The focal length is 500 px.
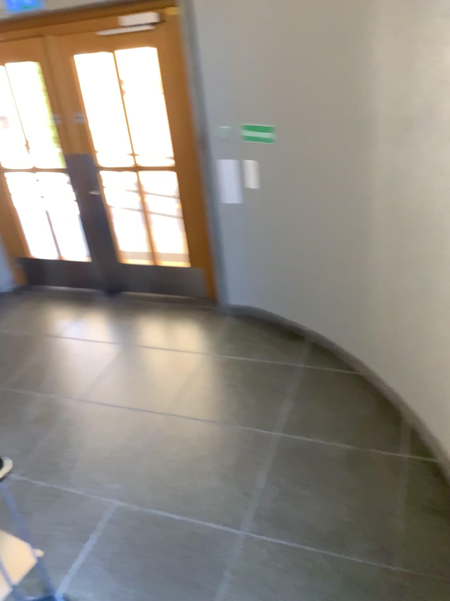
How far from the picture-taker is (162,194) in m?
4.23

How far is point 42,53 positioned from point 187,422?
119 inches

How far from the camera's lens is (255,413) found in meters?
3.20

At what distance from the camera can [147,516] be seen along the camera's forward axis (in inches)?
103

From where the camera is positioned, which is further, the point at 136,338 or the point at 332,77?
the point at 136,338

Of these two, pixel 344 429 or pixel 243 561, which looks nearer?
pixel 243 561

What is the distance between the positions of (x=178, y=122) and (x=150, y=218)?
0.89 metres

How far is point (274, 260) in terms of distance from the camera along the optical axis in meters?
3.84

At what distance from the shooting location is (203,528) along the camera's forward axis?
251 cm

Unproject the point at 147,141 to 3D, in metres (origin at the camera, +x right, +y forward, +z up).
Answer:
(-0.61, 4.02, 1.22)

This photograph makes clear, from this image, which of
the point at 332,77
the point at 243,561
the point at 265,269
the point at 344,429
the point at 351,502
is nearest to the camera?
the point at 243,561

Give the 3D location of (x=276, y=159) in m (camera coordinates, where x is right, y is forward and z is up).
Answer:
(0.36, 3.42, 0.91)

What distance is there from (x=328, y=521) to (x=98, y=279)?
3224 millimetres

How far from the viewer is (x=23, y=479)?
2.92 metres

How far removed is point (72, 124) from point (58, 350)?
185cm

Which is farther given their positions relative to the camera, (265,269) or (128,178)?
(128,178)

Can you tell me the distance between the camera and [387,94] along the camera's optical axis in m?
2.45

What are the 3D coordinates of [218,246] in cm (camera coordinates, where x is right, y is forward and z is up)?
(-5, 409, 39)

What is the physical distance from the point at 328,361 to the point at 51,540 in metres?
2.07

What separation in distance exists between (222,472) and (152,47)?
9.61ft

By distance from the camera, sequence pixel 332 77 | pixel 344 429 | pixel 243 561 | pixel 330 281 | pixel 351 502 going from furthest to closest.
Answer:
pixel 330 281 → pixel 344 429 → pixel 332 77 → pixel 351 502 → pixel 243 561

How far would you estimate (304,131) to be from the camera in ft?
10.2

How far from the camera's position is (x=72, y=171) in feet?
14.4
